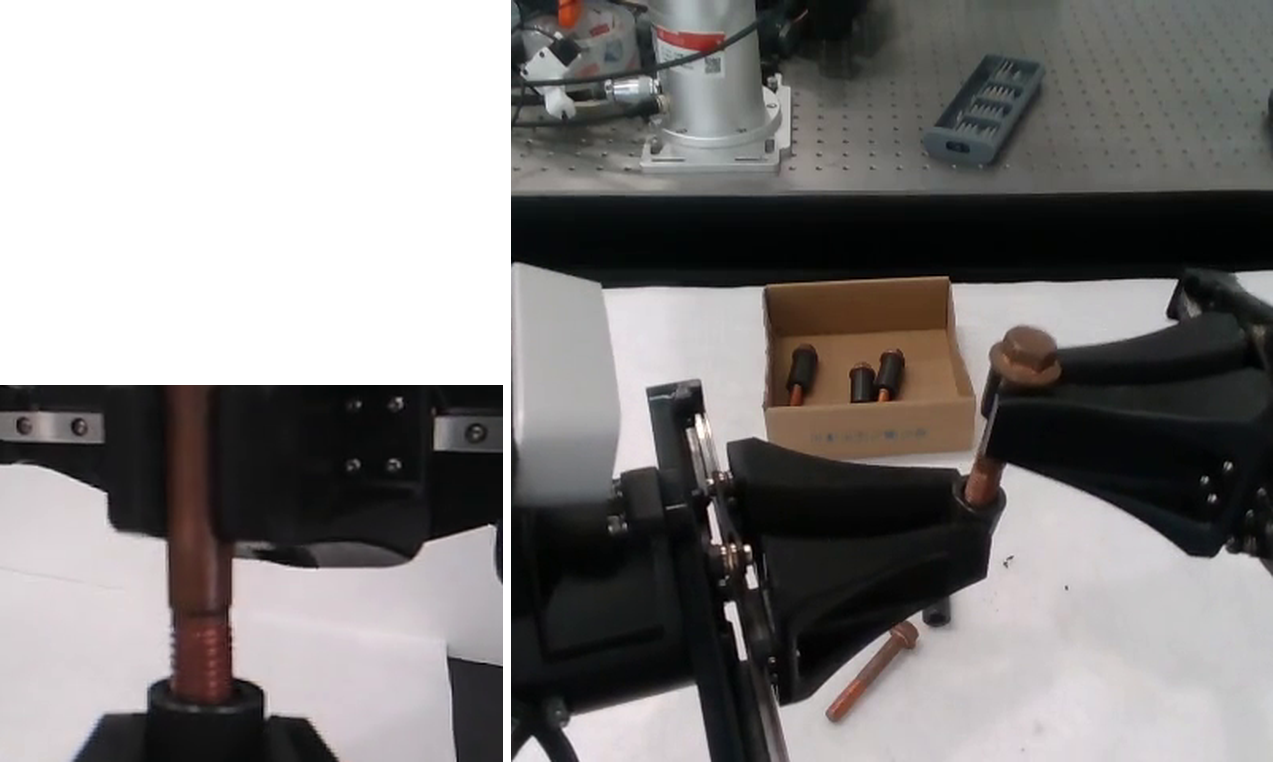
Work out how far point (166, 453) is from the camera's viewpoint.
About 0.110 m.
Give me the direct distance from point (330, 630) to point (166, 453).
About 0.668 m.
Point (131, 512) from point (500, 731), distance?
About 0.609 m.
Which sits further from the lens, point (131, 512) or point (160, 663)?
Point (160, 663).
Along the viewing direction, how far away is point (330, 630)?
About 0.769 m.
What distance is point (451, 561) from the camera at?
About 0.728 m.
